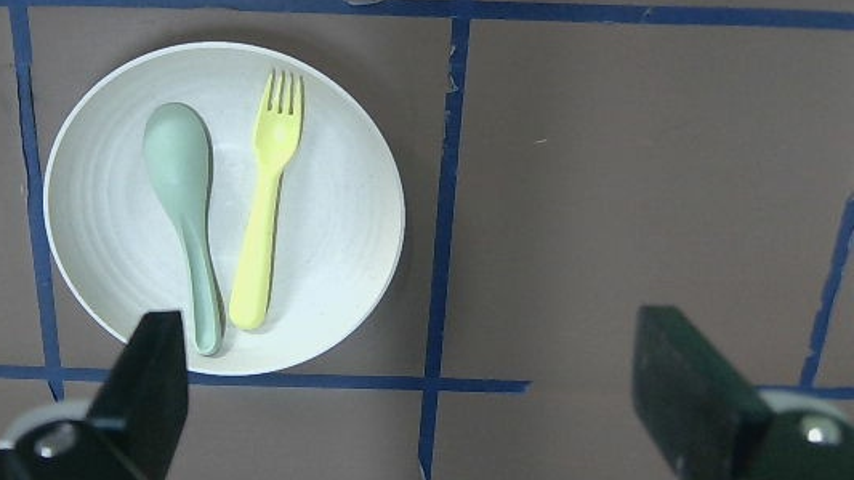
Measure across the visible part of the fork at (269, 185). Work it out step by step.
Physical span ≈ 15.5 cm
Endpoints: (249, 329), (286, 73)
Apparent span = √((286 - 249)² + (329 - 73)²) = 259 px
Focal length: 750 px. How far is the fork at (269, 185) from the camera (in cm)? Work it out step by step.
Depth = focal length × physical span / apparent span = 750 × 15.5 / 259 = 44.9 cm
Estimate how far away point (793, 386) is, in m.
0.475
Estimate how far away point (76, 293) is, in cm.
42.4
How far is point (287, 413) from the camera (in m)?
0.482
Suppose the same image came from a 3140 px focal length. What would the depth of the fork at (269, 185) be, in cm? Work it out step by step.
Depth = focal length × physical span / apparent span = 3140 × 15.5 / 259 = 187.9 cm
